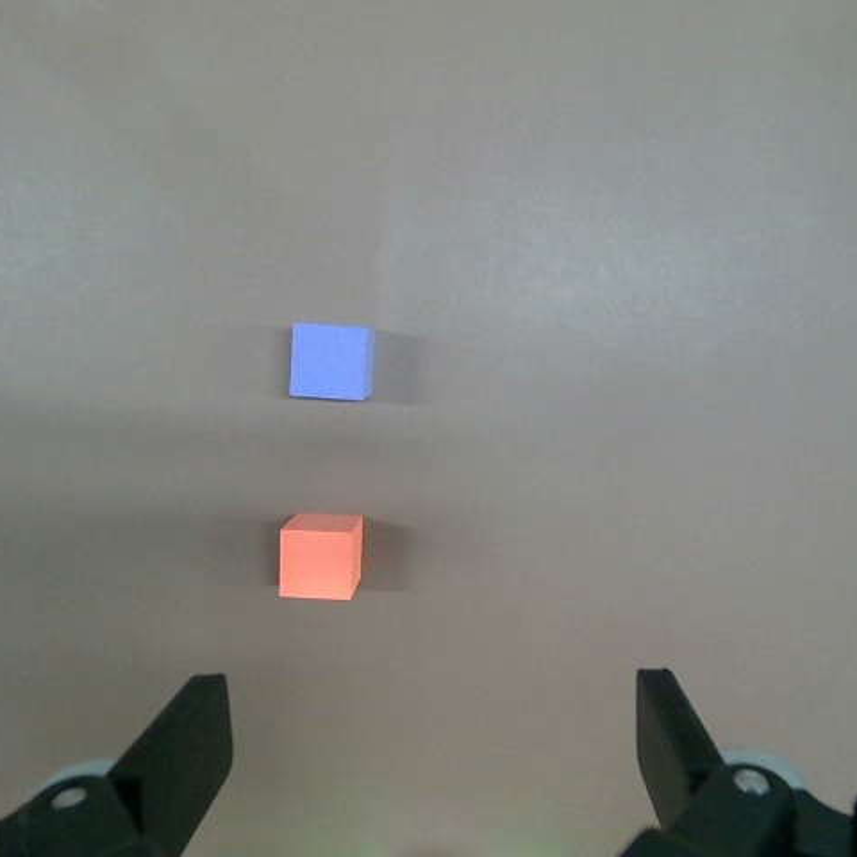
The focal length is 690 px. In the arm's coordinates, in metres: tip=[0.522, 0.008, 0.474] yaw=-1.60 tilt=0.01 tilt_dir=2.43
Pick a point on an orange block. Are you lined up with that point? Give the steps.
Orange block: at (318, 556)
Where the gripper would land: (466, 431)
Gap right in the image ≈ -0.127 m
Gap up in the image ≈ -0.099 m
Image right, in the arm's axes = (cos(yaw), sin(yaw)) = (cos(-1.60), sin(-1.60)) = (-0.029, -1.000)
Image up, in the arm's axes = (-sin(yaw), cos(yaw)) = (1.000, -0.029)
Move = gap right × image right + gap up × image up = -0.127 × (-0.029, -1.000) + (-0.099) × (1.000, -0.029) = (-0.095, 0.130) m
Goal = tip + move = (0.522, 0.008) + (-0.095, 0.130) = (0.427, 0.138) m
Distance to move = √((-0.095)² + 0.130²) = 0.161 m
Lined up (within 0.02 m)? 0.161 ≥ 0.02, so no
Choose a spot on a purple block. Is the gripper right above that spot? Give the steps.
Purple block: at (329, 363)
Where the gripper would land: (466, 431)
Gap right in the image ≈ -0.110 m
Gap up in the image ≈ 0.066 m
Image right, in the arm's axes = (cos(yaw), sin(yaw)) = (cos(-1.60), sin(-1.60)) = (-0.029, -1.000)
Image up, in the arm's axes = (-sin(yaw), cos(yaw)) = (1.000, -0.029)
Move = gap right × image right + gap up × image up = -0.110 × (-0.029, -1.000) + 0.066 × (1.000, -0.029) = (0.069, 0.108) m
Goal = tip + move = (0.522, 0.008) + (0.069, 0.108) = (0.591, 0.116) m
Distance to move = √(0.069² + 0.108²) = 0.128 m
Lined up (within 0.02 m)? 0.128 ≥ 0.02, so no
